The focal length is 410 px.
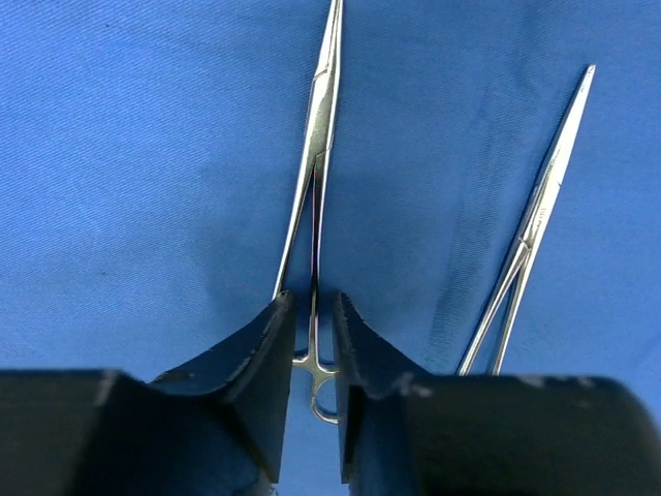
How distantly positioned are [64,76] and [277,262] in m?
0.08

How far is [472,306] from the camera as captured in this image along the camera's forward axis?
15.4 centimetres

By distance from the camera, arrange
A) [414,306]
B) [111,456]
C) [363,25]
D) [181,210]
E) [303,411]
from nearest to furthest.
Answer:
1. [111,456]
2. [363,25]
3. [181,210]
4. [414,306]
5. [303,411]

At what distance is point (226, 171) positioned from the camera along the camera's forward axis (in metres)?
0.13

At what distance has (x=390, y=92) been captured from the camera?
0.12 meters

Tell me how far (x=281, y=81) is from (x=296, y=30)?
1.4 cm

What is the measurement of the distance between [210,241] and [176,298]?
0.03 m

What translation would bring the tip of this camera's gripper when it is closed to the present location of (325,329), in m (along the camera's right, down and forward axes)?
(0.004, 0.012, 0.006)

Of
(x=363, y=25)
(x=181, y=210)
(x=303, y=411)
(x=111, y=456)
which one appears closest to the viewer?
(x=111, y=456)

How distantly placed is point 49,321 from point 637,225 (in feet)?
0.71

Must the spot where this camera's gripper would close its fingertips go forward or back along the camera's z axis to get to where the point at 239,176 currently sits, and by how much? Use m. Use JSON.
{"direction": "back", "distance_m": 0.022}

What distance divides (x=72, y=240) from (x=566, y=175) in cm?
16.4

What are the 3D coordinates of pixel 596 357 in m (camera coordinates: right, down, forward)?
(0.113, 0.044, 0.170)

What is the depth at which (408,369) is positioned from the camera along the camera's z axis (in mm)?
79

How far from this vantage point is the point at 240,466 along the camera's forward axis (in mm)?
68

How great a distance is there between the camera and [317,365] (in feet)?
0.53

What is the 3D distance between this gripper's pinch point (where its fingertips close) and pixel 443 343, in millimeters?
56

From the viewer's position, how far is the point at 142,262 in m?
0.14

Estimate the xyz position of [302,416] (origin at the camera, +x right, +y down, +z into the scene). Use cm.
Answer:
(-1.1, 7.1, 17.5)

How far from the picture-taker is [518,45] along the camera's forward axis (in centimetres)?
11.5

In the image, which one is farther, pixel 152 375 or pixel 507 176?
pixel 152 375

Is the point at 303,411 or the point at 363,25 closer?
the point at 363,25

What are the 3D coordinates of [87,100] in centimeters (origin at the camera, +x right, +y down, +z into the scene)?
(-6.9, -4.3, 11.5)

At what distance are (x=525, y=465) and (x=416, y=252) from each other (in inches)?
4.56

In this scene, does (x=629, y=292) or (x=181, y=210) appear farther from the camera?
(x=629, y=292)

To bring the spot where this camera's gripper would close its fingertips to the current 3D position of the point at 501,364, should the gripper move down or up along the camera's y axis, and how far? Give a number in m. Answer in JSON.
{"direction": "down", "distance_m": 0.029}

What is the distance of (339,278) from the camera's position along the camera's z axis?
0.15 meters
